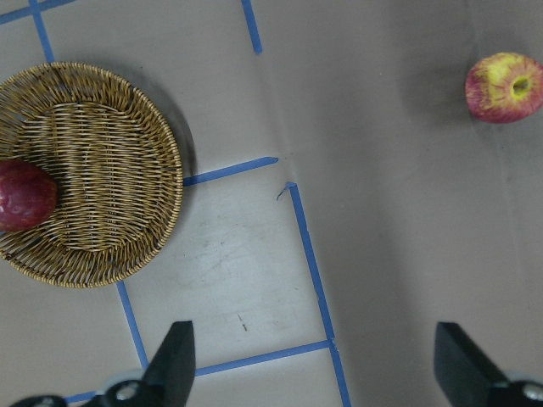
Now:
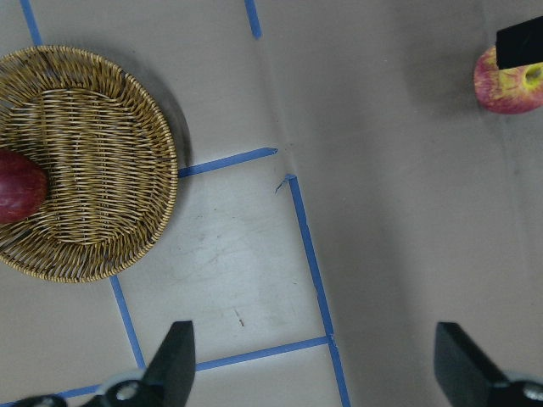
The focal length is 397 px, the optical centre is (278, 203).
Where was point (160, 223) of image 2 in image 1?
[166, 230]
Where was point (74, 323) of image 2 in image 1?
[81, 328]
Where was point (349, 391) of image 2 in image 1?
[351, 395]
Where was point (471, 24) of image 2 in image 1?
[462, 38]
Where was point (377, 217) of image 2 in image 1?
[375, 223]
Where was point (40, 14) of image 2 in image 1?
[53, 33]
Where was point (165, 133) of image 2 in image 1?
[171, 143]
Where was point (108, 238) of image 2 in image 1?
[115, 245]
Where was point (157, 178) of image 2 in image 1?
[163, 187]
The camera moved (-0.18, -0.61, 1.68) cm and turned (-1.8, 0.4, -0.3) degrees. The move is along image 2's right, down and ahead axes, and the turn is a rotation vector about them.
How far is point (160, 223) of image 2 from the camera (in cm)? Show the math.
In image 1: (166, 230)
Lens distortion: small
Corrected for the turn = (166, 230) rotated by (1.8, -0.4, 0.3) degrees = (163, 217)
Shift in y = 217 - 223 = -6 px, too small to triangulate
Depth: about 42.6 cm
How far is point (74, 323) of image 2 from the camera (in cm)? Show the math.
In image 1: (81, 328)
Lens distortion: small
Corrected for the turn = (81, 328) rotated by (1.8, -0.4, 0.3) degrees = (79, 314)
Shift in y = 314 - 323 = -9 px, too small to triangulate
Depth: about 49.2 cm
